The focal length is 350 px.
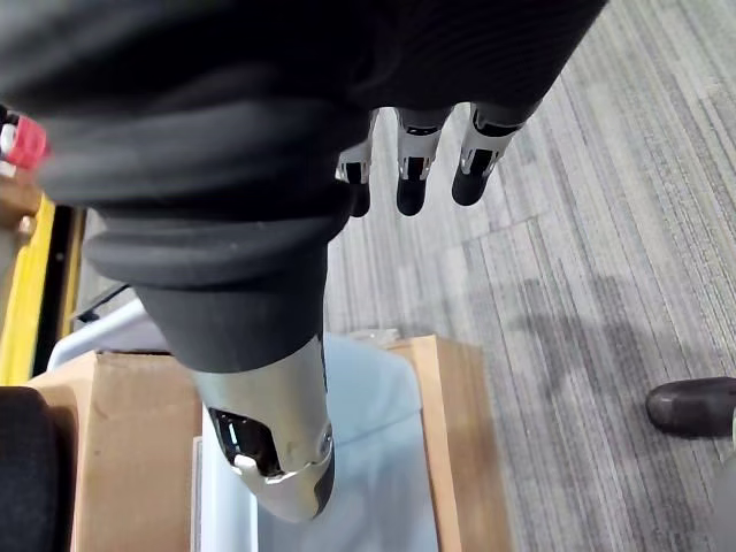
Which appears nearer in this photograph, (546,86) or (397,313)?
(546,86)

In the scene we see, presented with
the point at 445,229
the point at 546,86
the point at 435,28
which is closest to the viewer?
the point at 435,28

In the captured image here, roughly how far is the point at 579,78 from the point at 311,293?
753 mm

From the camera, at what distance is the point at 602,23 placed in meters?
0.592

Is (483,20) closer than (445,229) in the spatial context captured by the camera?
Yes

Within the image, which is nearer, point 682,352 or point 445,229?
point 682,352

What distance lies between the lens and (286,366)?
0.067 meters

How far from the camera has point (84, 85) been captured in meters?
0.041

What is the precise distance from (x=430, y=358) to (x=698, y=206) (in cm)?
42.5

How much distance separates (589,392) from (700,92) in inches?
18.46

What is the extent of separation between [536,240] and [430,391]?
12.41 inches

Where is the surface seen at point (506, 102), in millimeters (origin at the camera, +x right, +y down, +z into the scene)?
(35, -44, 82)

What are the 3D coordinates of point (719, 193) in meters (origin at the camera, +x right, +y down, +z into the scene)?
(0.490, -0.132, 0.465)

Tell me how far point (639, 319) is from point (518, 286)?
0.166m

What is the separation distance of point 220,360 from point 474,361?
0.580 m

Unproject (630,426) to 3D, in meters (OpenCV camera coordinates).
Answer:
(0.369, 0.184, 0.472)

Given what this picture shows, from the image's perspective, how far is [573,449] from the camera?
501mm

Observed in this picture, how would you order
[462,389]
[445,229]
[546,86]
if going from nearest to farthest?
[546,86]
[462,389]
[445,229]

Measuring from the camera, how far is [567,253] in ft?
1.818

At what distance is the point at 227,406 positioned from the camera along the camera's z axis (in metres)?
0.069

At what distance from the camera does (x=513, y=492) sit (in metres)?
0.529

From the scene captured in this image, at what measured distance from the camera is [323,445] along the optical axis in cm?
8.8

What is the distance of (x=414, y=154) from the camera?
0.144 meters
